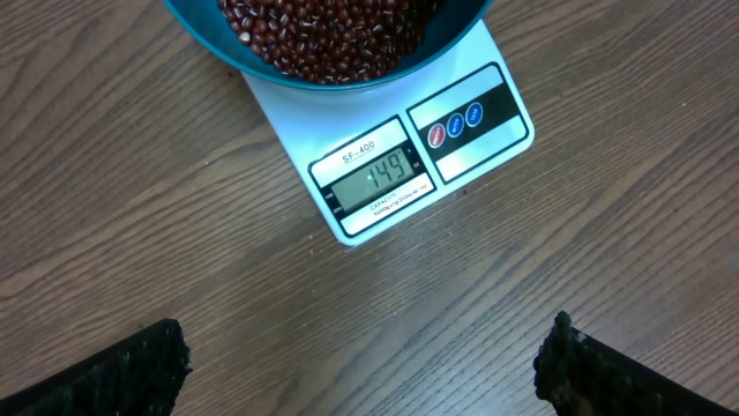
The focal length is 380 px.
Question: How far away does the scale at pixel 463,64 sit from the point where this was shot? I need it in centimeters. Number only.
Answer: 24.1

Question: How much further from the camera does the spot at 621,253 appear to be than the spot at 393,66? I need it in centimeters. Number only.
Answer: 5.8

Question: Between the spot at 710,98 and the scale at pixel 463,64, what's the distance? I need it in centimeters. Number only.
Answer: 19.2

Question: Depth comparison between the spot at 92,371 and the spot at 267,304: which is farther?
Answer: spot at 267,304

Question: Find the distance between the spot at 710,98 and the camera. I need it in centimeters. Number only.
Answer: 27.2

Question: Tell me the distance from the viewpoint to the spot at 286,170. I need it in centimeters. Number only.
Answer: 25.8

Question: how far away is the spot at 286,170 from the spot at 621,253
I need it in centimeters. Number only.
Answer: 24.8

